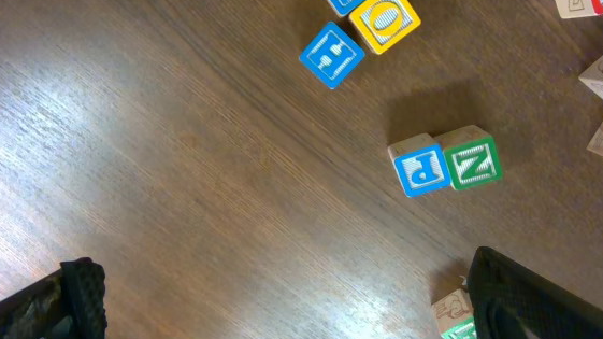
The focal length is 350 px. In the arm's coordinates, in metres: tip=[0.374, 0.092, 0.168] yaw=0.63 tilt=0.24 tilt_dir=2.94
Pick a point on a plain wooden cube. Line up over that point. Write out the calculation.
Plain wooden cube: at (599, 76)
Going straight down, the gripper lands at: (312, 132)
Gap right in the image ≈ 0.172 m
Gap up in the image ≈ 0.046 m
Image right, in the arm's axes = (cos(yaw), sin(yaw)) = (cos(0.63), sin(0.63)) = (0.808, 0.589)
Image up, in the arm's axes = (-sin(yaw), cos(yaw)) = (-0.589, 0.808)
Move = gap right × image right + gap up × image up = 0.172 × (0.808, 0.589) + 0.046 × (-0.589, 0.808) = (0.112, 0.138) m
Target = tip + move = (0.374, 0.092) + (0.112, 0.138) = (0.486, 0.230) m
Distance to move = √(0.112² + 0.138²) = 0.178 m
Already lined up (within 0.02 m)? 0.178 ≥ 0.02, so no
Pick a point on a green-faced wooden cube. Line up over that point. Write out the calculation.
Green-faced wooden cube: at (467, 144)
Going straight down, the gripper lands at: (312, 132)
Gap right in the image ≈ 0.098 m
Gap up in the image ≈ 0.004 m
Image right, in the arm's axes = (cos(yaw), sin(yaw)) = (cos(0.63), sin(0.63)) = (0.808, 0.589)
Image up, in the arm's axes = (-sin(yaw), cos(yaw)) = (-0.589, 0.808)
Move = gap right × image right + gap up × image up = 0.098 × (0.808, 0.589) + 0.004 × (-0.589, 0.808) = (0.077, 0.061) m
Target = tip + move = (0.374, 0.092) + (0.077, 0.061) = (0.451, 0.153) m
Distance to move = √(0.077² + 0.061²) = 0.098 m
Already lined up (within 0.02 m)? 0.098 ≥ 0.02, so no
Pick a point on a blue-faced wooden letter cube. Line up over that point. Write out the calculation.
Blue-faced wooden letter cube: at (331, 56)
Going straight down, the gripper lands at: (312, 132)
Gap right in the image ≈ 0.011 m
Gap up in the image ≈ 0.055 m
Image right, in the arm's axes = (cos(yaw), sin(yaw)) = (cos(0.63), sin(0.63)) = (0.808, 0.589)
Image up, in the arm's axes = (-sin(yaw), cos(yaw)) = (-0.589, 0.808)
Move = gap right × image right + gap up × image up = 0.011 × (0.808, 0.589) + 0.055 × (-0.589, 0.808) = (-0.024, 0.051) m
Target = tip + move = (0.374, 0.092) + (-0.024, 0.051) = (0.350, 0.143) m
Distance to move = √((-0.024)² + 0.051²) = 0.056 m
Already lined up (within 0.02 m)? 0.056 ≥ 0.02, so no
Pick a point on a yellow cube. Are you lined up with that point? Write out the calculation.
Yellow cube: at (384, 17)
Going straight down, the gripper lands at: (312, 132)
Gap right in the image ≈ 0.041 m
Gap up in the image ≈ 0.078 m
Image right, in the arm's axes = (cos(yaw), sin(yaw)) = (cos(0.63), sin(0.63)) = (0.808, 0.589)
Image up, in the arm's axes = (-sin(yaw), cos(yaw)) = (-0.589, 0.808)
Move = gap right × image right + gap up × image up = 0.041 × (0.808, 0.589) + 0.078 × (-0.589, 0.808) = (-0.013, 0.087) m
Target = tip + move = (0.374, 0.092) + (-0.013, 0.087) = (0.361, 0.179) m
Distance to move = √((-0.013)² + 0.087²) = 0.088 m
Lined up (within 0.02 m)? 0.088 ≥ 0.02, so no
